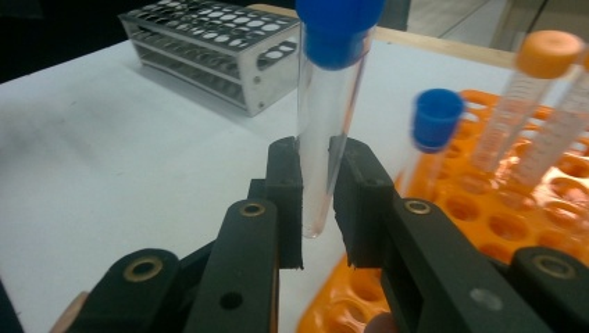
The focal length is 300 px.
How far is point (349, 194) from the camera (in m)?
0.084
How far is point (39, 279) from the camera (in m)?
0.210
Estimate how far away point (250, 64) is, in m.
0.299
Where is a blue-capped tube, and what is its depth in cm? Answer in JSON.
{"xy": [438, 103], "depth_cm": 10.2}
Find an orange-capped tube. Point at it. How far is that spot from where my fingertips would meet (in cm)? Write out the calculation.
Where the fingertips would meet: pixel (318, 183), depth ≈ 11.2 cm
Orange-capped tube: pixel (550, 50), depth ≈ 12.3 cm
Ahead = object depth − fingertip depth = 12.3 − 11.2 = 1.1 cm
Right of the fingertips ≈ 9.7 cm
Down from the fingertips ≈ -5.4 cm
Distance = √(ahead² + right² + down²) = √(1.1² + 9.7² + (-5.4)²) = 11.2 cm
